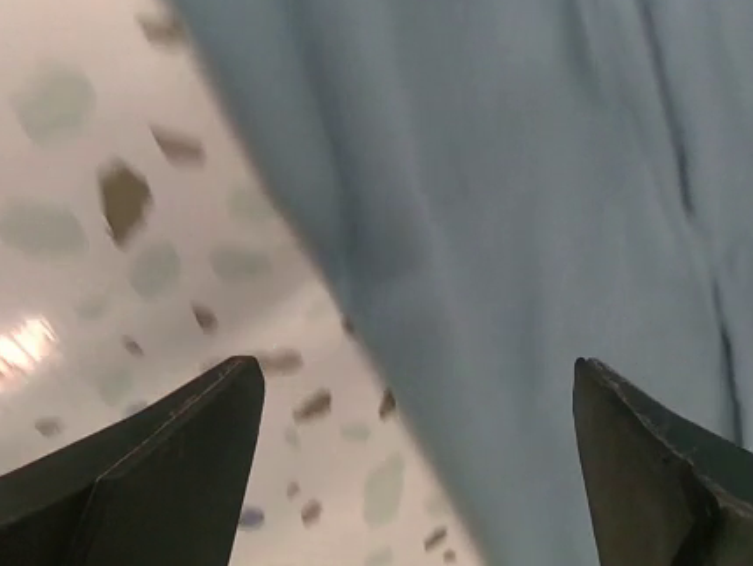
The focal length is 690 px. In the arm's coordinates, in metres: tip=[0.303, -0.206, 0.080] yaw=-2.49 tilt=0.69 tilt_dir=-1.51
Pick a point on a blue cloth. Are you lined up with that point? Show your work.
Blue cloth: at (559, 84)
Where the gripper would land if lowered vertically: (331, 281)
Offset right in the picture ≈ 0.077 m
Offset up in the picture ≈ 0.057 m
Picture right, in the arm's axes = (cos(yaw), sin(yaw)) = (cos(-2.49), sin(-2.49)) = (-0.795, -0.606)
Picture up, in the arm's axes = (-sin(yaw), cos(yaw)) = (0.606, -0.795)
Move = offset right × picture right + offset up × picture up = 0.077 × (-0.795, -0.606) + 0.057 × (0.606, -0.795) = (-0.027, -0.092) m
Target = tip + move = (0.303, -0.206) + (-0.027, -0.092) = (0.276, -0.298) m
Distance to move = √((-0.027)² + (-0.092)²) = 0.096 m
Lined up (within 0.02 m)? 0.096 ≥ 0.02, so no
